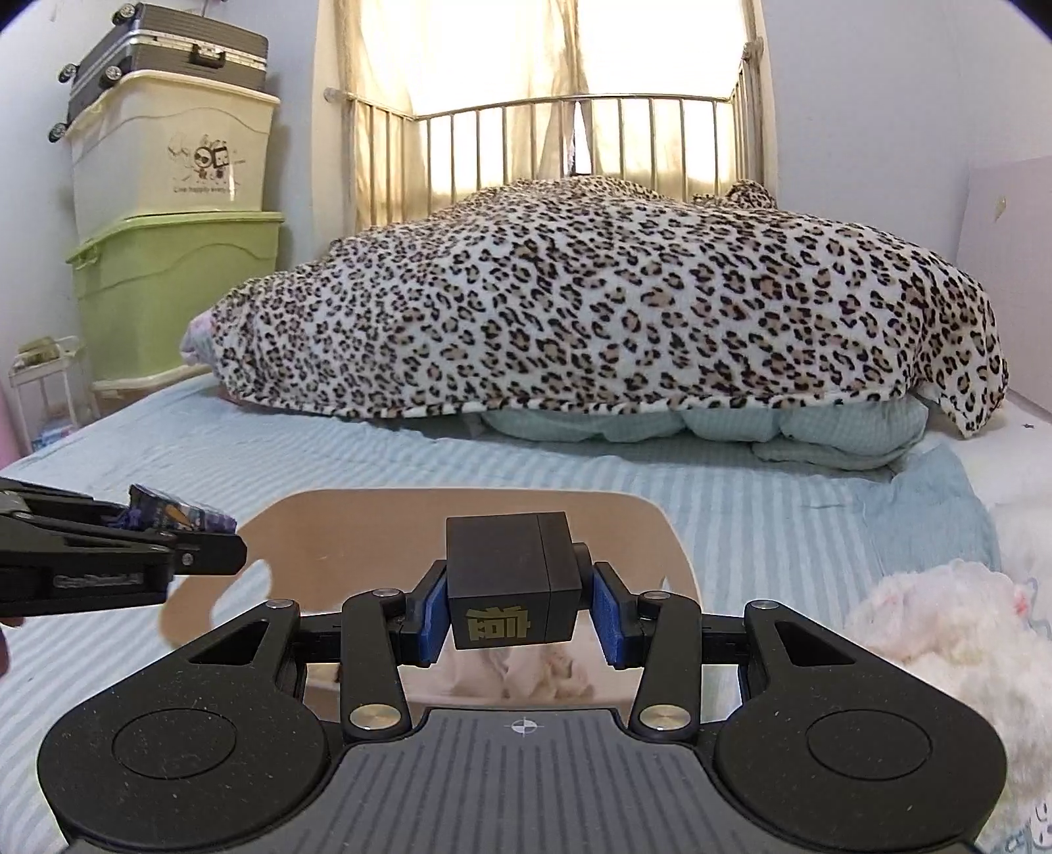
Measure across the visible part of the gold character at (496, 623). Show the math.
True size ≈ 1.6 cm
Opposite edges: (468, 625), (528, 621)
Size in the image = sqrt((528 - 468)^2 + (625 - 621)^2) = 60 px
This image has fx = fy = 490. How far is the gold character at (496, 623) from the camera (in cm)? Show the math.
Distance = focal length * true size / size in the image = 490 * 1.6 / 60 = 13.1 cm
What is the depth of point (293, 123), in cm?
128.1
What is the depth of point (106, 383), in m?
1.02
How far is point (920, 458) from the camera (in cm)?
52.6
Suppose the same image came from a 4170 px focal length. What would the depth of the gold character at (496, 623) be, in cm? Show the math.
Distance = focal length * true size / size in the image = 4170 * 1.6 / 60 = 111.2 cm
